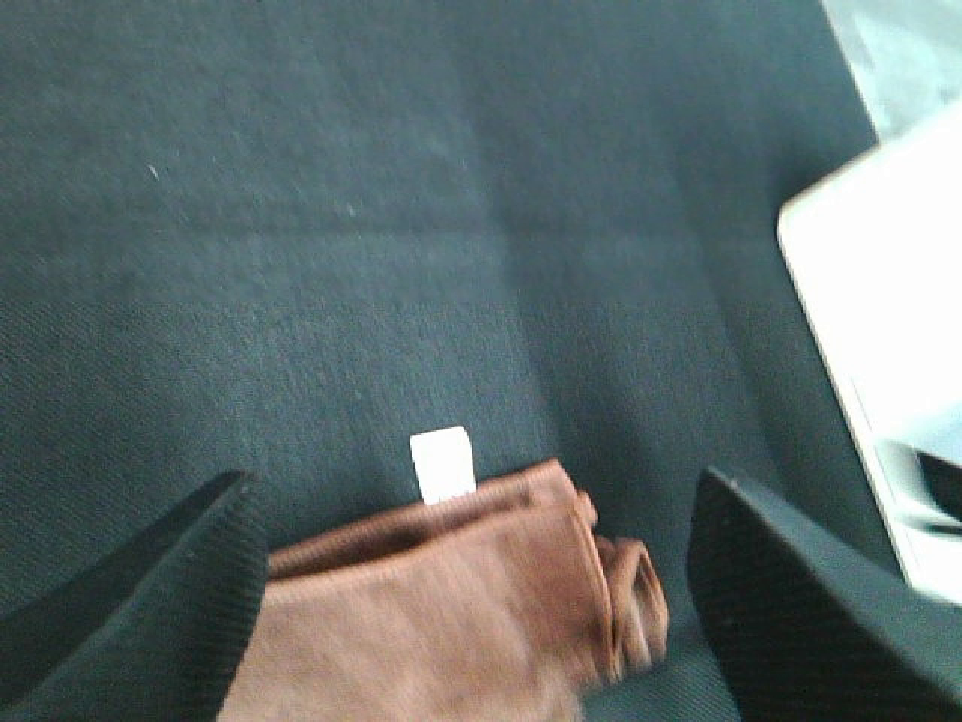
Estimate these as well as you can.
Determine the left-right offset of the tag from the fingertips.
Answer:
0.5 inches to the left
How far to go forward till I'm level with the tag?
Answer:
around 7.0 inches
